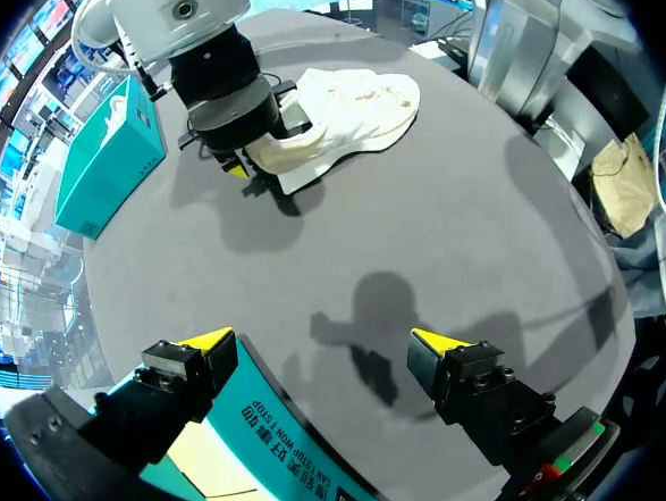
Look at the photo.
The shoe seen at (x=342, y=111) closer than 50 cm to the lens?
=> yes
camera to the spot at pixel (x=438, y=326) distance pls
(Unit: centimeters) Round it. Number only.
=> 26
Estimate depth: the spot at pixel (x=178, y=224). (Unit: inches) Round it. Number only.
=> 14
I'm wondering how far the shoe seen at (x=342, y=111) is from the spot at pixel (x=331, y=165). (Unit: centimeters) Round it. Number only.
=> 8
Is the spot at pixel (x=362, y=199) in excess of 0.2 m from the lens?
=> yes
